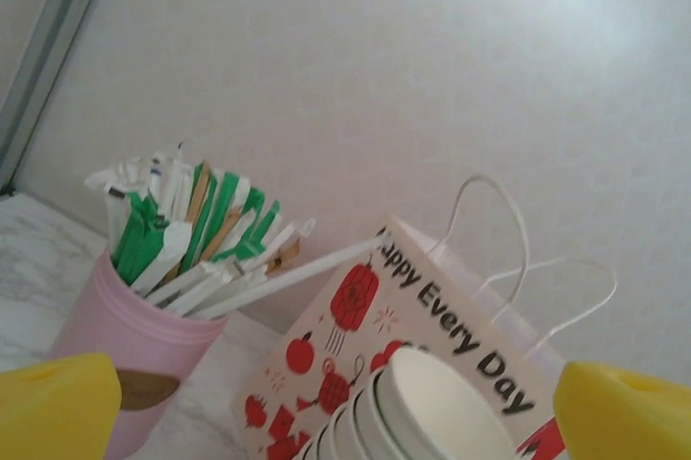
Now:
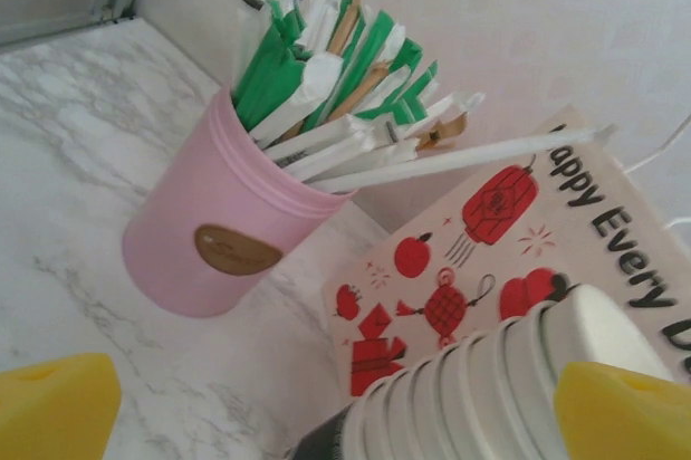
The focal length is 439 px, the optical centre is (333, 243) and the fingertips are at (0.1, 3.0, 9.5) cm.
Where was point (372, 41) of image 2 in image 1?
[224, 194]
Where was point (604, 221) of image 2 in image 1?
[425, 294]
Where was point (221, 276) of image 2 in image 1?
[126, 414]
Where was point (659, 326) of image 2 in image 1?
[475, 363]
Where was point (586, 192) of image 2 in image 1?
[409, 274]
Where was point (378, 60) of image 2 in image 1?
[232, 208]
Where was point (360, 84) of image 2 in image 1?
[220, 227]
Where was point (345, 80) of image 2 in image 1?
[208, 227]
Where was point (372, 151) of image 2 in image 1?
[231, 282]
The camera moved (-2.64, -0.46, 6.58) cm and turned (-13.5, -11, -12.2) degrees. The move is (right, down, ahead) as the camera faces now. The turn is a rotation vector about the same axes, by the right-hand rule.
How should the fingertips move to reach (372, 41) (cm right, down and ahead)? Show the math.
Match in image 1: (224, 194)
Lens distortion: small
With the camera's turn undone = (224, 194) rotated by (13.5, 11, 12.2) degrees = (331, 73)
Parallax in x = 331 - 372 = -41 px
Pixels from centre = 331 - 333 = -2 px
Depth = (focal length * move right - pixels from centre * move ahead) / parallax = (439 * (-2.64) - (-2) * 6.58) / (-41) = (-1158.96 - (-13.16)) / (-41) = -1145.8 / (-41) = 27.9 cm
Right of the camera = (x - centre x) * depth / focal length = (372 - 333) * 27.9 / 439 = 2.5 cm
Down from the camera = (y - centre y) * depth / focal length = (41 - 243) * 27.9 / 439 = -12.8 cm
Offset = (right, down, depth) - fingertips = (2.5, -12.8, 27.9) - (0.1, 3.0, 9.5) = (2.4, -15.8, 18.4) cm
Is that point where the fingertips would close? no
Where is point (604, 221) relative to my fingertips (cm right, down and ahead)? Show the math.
Match in image 1: (425, 294)
Lens distortion: small
With the camera's turn undone = (425, 294) rotated by (13.5, 11, 12.2) degrees = (514, 219)
Parallax in x = 514 - 604 = -90 px
Pixels from centre = 514 - 333 = 181 px
Depth = (focal length * move right - pixels from centre * move ahead) / parallax = (439 * (-2.64) - 181 * 6.58) / (-90) = (-1158.96 - 1190.98) / (-90) = -2349.94 / (-90) = 26.1 cm
Right of the camera ~ 16.3 cm
Down from the camera ~ -1.3 cm
Offset = (right, down, depth) - fingertips = (16.3, -1.3, 26.1) - (0.1, 3.0, 9.5) = (16.2, -4.3, 16.6) cm
Is that point where the fingertips would close? no
